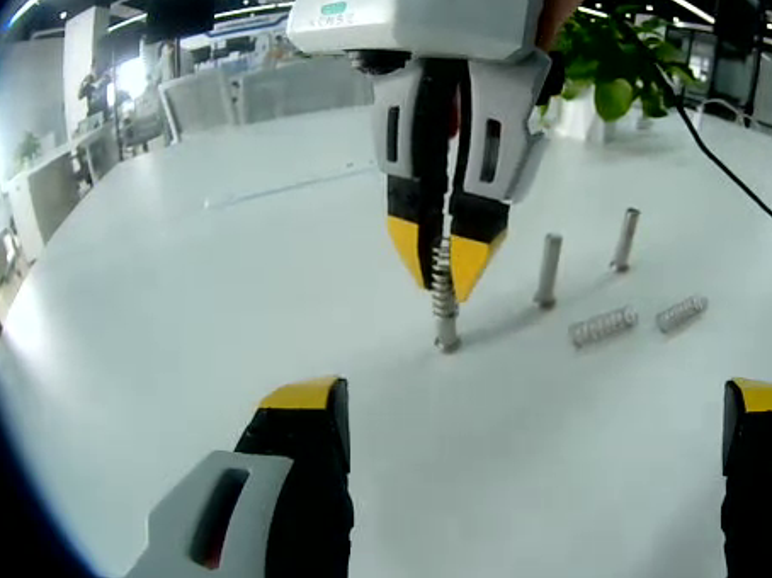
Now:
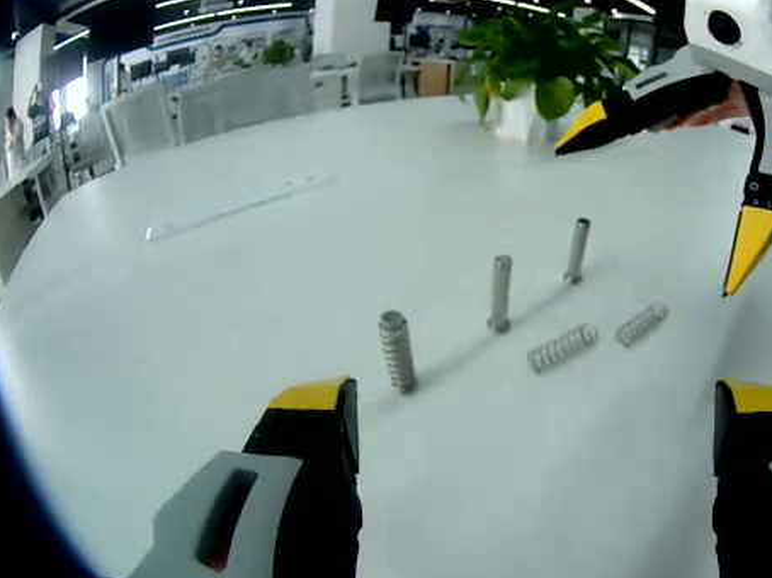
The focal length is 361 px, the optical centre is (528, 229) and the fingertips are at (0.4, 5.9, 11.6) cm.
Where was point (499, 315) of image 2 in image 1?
[545, 291]
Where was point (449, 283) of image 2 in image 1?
[500, 258]
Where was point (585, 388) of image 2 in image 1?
[622, 368]
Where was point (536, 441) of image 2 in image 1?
[568, 409]
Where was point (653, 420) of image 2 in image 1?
[683, 403]
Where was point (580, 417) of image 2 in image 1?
[613, 391]
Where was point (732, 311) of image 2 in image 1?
[767, 311]
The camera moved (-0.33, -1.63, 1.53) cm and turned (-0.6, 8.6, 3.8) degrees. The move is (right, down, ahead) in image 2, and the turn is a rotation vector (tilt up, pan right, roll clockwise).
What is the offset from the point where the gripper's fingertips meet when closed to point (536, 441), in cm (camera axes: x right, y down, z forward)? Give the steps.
Match in image 1: (568, 409)
Lens distortion: too large to triangulate
Estimated depth ≈ 17.2 cm
Right of the camera ≈ 0.4 cm
Down from the camera ≈ 11.5 cm
From the fingertips = (right, down, depth) − fingertips = (0.4, 11.5, 17.2) − (0.4, 5.9, 11.6) = (0.0, 5.6, 5.6) cm
Between the fingers? no
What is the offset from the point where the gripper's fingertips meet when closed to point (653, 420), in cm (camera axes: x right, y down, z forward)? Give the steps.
Match in image 1: (683, 403)
Lens distortion: too large to triangulate
Estimated depth ≈ 18.6 cm
Right of the camera ≈ 7.5 cm
Down from the camera ≈ 11.5 cm
From the fingertips = (right, down, depth) − fingertips = (7.5, 11.5, 18.6) − (0.4, 5.9, 11.6) = (7.1, 5.6, 7.0) cm
Between the fingers? no
